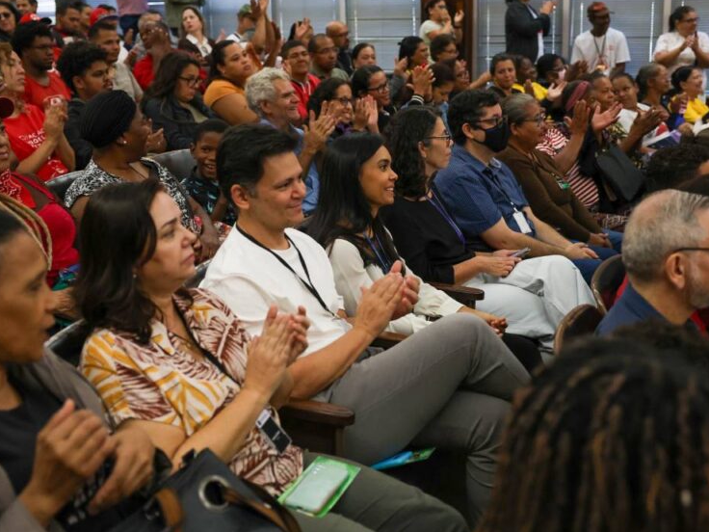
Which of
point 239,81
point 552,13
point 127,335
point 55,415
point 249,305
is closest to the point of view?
point 55,415

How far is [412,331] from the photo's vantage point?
2.59 m

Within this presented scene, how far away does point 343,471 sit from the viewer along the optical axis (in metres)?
1.78

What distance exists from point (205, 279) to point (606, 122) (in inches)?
115

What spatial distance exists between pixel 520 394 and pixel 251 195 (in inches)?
54.8

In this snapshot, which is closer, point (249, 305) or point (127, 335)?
point (127, 335)

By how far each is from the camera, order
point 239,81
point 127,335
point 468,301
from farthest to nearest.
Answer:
point 239,81, point 468,301, point 127,335

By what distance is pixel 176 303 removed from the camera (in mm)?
1858

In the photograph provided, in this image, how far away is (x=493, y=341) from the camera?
7.29 ft

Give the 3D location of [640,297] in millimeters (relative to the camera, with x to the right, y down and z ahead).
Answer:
(650, 71, 1904)

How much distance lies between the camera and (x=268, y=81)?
4.26 metres

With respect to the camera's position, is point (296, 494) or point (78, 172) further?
point (78, 172)

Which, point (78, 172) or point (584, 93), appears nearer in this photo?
point (78, 172)

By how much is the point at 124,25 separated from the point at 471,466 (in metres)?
7.96

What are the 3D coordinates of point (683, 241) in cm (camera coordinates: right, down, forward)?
(74, -6, 187)

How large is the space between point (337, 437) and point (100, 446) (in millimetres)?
766

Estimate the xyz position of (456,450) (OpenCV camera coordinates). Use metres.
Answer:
(0.26, 0.47, 2.17)

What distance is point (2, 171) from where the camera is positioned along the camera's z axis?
2.61 m

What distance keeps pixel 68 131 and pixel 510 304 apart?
7.29 feet

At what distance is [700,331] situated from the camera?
2011 mm

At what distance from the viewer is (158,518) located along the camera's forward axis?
1.36m

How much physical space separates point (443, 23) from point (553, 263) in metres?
5.76

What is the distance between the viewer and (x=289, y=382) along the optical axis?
192 cm
